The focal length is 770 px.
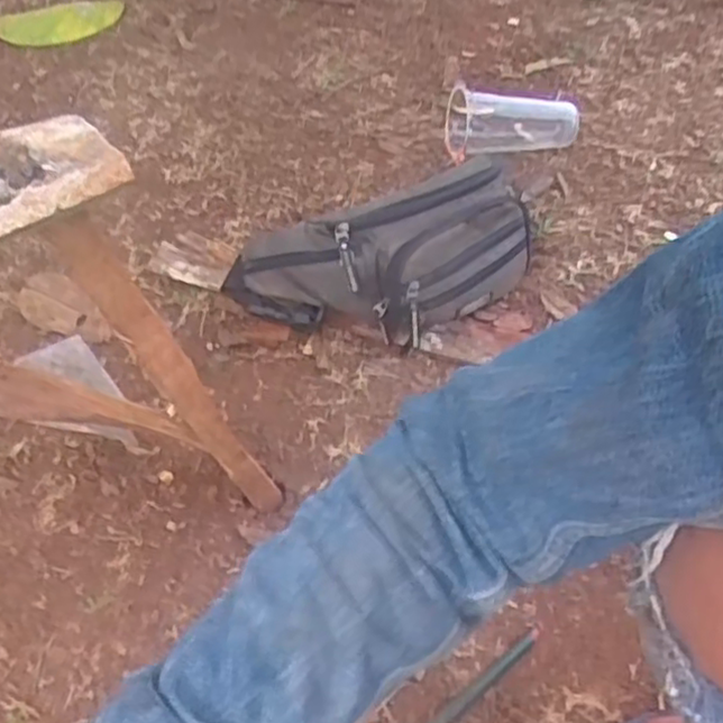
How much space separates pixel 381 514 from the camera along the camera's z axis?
12.58 inches

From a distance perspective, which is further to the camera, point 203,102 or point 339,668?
point 203,102

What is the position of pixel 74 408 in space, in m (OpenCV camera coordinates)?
(-0.242, 0.039, 0.649)

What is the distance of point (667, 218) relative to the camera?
908mm

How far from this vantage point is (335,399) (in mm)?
749

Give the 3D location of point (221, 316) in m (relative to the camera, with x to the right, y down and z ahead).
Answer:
(-0.149, -0.049, 0.820)

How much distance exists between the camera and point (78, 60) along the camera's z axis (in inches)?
44.95

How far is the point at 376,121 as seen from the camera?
105.1cm

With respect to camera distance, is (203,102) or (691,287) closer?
(691,287)

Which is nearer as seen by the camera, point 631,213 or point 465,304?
point 465,304

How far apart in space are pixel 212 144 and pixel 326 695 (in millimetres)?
845

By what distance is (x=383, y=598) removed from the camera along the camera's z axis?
1.014ft

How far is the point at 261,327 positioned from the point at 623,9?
839 mm

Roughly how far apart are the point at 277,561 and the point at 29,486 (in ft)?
1.496

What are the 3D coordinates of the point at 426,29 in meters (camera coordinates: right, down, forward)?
(0.099, -0.508, 1.176)

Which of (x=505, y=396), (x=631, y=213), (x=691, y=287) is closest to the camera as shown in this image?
(x=691, y=287)

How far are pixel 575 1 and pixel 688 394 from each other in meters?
1.179

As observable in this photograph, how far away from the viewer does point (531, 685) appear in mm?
584

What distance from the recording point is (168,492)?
694mm

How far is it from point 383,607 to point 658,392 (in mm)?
140

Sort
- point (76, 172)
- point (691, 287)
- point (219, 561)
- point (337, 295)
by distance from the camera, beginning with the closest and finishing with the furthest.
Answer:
point (691, 287)
point (76, 172)
point (219, 561)
point (337, 295)

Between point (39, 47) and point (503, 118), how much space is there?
70.8 cm

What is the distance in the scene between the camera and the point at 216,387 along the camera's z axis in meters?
0.764
